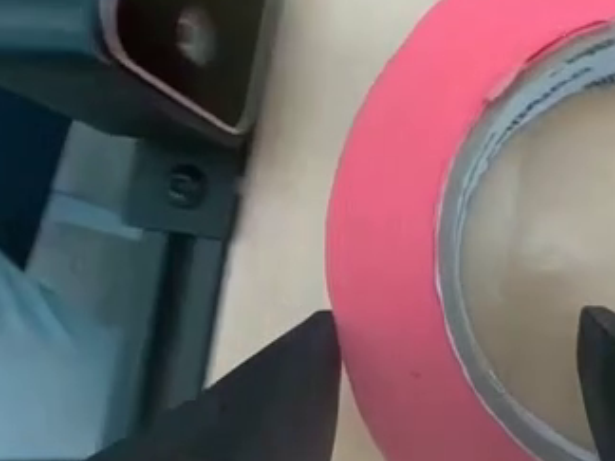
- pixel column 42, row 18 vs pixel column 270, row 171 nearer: pixel column 42, row 18
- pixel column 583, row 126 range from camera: 4 inches
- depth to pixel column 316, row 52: 5 inches
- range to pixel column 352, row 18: 5 inches
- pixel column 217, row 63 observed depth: 4 inches
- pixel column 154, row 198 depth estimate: 5 inches
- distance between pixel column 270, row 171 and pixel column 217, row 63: 1 inch
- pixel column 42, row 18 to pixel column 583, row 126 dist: 4 inches
